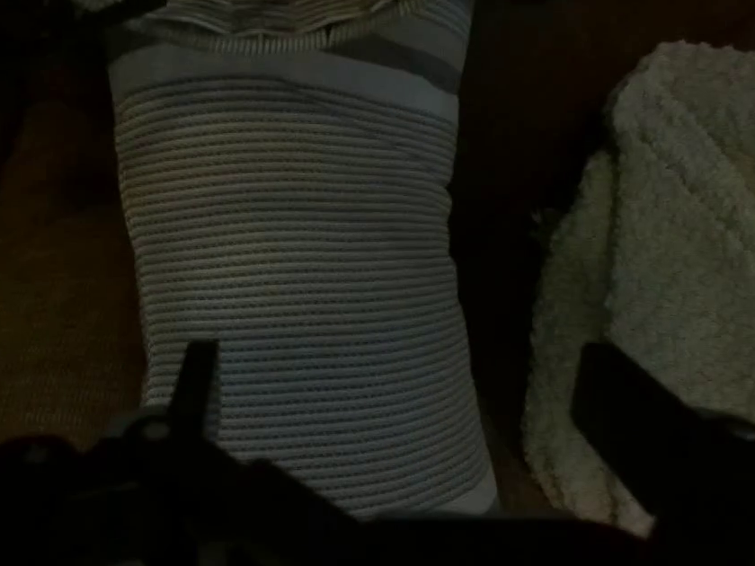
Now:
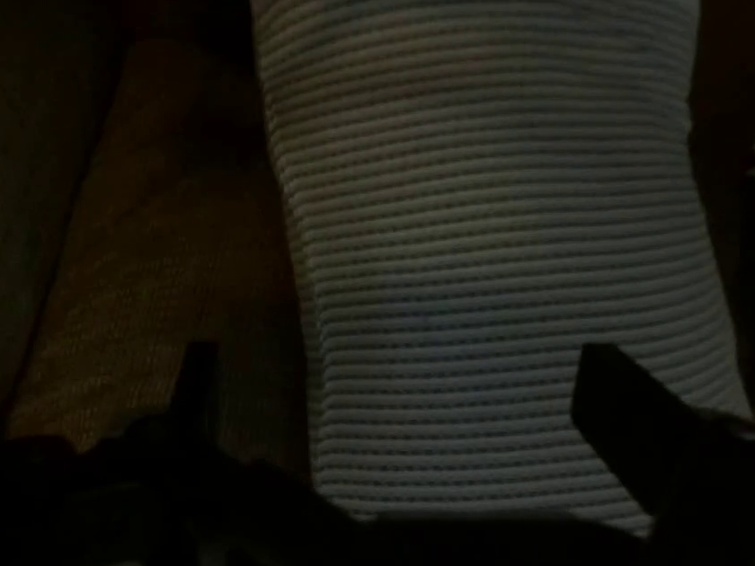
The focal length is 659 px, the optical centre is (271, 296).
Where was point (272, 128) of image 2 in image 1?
[122, 187]
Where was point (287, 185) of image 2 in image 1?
[131, 230]
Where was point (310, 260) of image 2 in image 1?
[145, 288]
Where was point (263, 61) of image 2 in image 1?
[118, 138]
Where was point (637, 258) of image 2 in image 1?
[380, 295]
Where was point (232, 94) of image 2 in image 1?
[107, 155]
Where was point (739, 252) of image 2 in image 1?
[517, 296]
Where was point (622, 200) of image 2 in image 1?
[373, 254]
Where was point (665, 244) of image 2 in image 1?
[405, 286]
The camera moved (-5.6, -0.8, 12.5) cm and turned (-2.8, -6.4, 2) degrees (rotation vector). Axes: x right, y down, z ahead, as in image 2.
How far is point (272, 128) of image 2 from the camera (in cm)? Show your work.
Same point in image 1: (122, 187)
Lens distortion: small
Corrected for the turn = (122, 187) rotated by (2.8, 6.4, -2) degrees = (193, 160)
Parallax in x = 193 - 272 = -79 px
Pixels from centre = 193 - 271 = -78 px
Depth = (focal length * move right - pixels from centre * move ahead) / parallax = (659 * (-5.6) - (-78) * 12.5) / (-79) = (-3690.4 - (-975)) / (-79) = -2715.4 / (-79) = 34.4 cm
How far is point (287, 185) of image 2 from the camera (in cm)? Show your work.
Same point in image 1: (131, 230)
Lens distortion: small
Corrected for the turn = (131, 230) rotated by (2.8, 6.4, -2) degrees = (203, 202)
Parallax in x = 203 - 287 = -84 px
Pixels from centre = 203 - 271 = -68 px
Depth = (focal length * move right - pixels from centre * move ahead) / parallax = (659 * (-5.6) - (-68) * 12.5) / (-84) = (-3690.4 - (-850)) / (-84) = -2840.4 / (-84) = 33.8 cm
